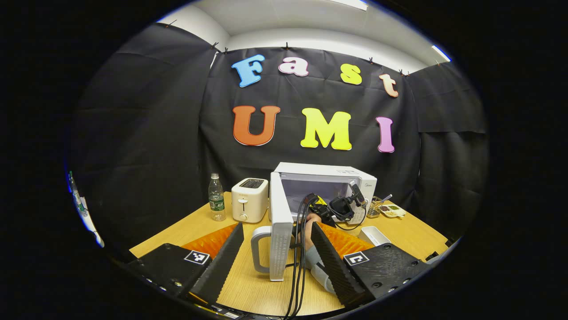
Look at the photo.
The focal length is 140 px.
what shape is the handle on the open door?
it's a curved loop, like a letter d.
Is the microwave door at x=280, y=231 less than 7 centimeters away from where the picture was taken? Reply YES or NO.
NO.
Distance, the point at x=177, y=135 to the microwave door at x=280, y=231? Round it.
79 centimeters.
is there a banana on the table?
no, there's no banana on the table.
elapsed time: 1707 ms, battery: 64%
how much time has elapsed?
1707 ms
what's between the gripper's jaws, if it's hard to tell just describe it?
an open white door with a handle, plus some black cables
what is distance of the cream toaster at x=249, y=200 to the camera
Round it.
47 centimeters.
